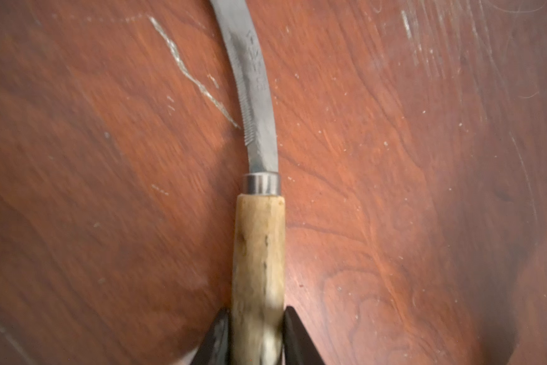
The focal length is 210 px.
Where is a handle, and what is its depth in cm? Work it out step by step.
Pixel: (259, 242)
Edges: (232, 285), (284, 287)
Span in pixels = sqrt((284 - 232)**2 + (287 - 285)**2) = 52 px
True span ~ 2.1 cm
Depth = focal length * true span / span in pixels = 210 * 2.1 / 52 = 8.5 cm
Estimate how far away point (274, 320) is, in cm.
8.1
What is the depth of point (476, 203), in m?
0.173
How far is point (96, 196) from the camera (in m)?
0.083
